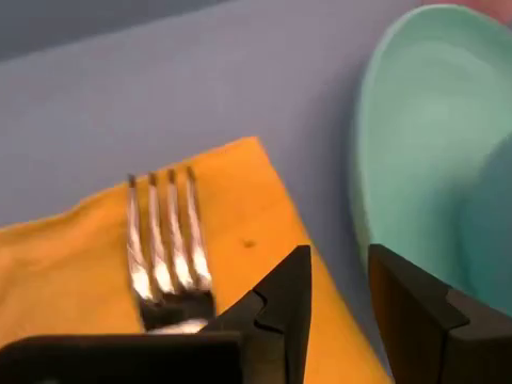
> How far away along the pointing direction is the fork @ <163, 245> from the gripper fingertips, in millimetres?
~13 millimetres
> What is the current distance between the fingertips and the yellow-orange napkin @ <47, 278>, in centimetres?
~8.7 centimetres
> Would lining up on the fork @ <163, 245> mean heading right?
No
